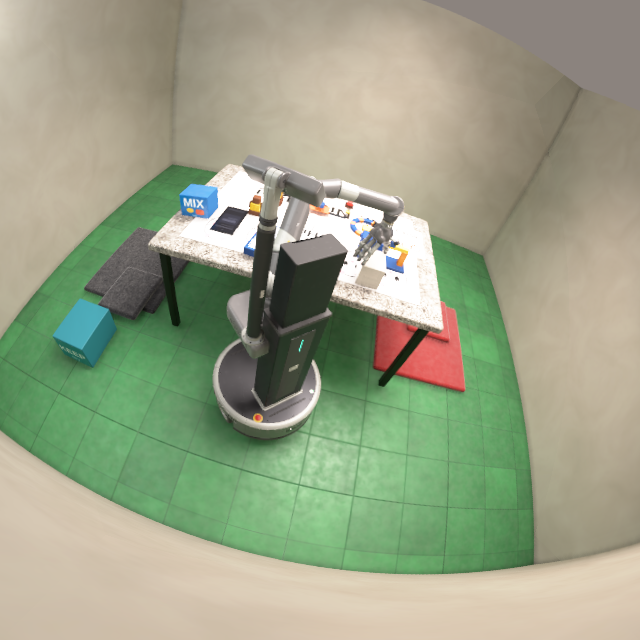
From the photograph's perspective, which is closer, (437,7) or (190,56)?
(437,7)

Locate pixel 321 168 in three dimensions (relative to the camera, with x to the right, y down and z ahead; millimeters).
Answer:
(17, -1702, 3294)

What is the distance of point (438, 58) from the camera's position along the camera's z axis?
2.14 m

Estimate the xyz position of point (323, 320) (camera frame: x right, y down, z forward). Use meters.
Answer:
(0.013, 0.002, 1.183)

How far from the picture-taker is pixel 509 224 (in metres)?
3.17

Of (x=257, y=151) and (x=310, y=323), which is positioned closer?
(x=310, y=323)

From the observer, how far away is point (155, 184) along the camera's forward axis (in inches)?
121.67

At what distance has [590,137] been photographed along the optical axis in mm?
1807

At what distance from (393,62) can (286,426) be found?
3.20 metres

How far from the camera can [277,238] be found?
1.17 meters

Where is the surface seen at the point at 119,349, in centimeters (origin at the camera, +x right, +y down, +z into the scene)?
(-132.9, 19.6, 181.2)

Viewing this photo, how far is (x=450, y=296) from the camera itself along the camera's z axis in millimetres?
2955

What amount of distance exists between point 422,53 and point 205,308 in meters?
3.02

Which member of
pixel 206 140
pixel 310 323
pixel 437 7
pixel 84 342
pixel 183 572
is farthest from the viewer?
pixel 206 140

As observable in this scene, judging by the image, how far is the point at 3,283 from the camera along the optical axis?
1.47 m

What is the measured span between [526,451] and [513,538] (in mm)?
728

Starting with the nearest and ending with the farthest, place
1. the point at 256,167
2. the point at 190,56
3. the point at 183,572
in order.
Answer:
the point at 183,572 → the point at 256,167 → the point at 190,56

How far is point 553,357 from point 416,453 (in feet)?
4.59

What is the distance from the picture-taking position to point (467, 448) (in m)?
1.94

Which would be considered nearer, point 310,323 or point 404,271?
point 310,323

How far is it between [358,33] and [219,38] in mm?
1416

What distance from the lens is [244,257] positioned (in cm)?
153.3

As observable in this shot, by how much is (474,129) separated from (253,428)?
10.954ft
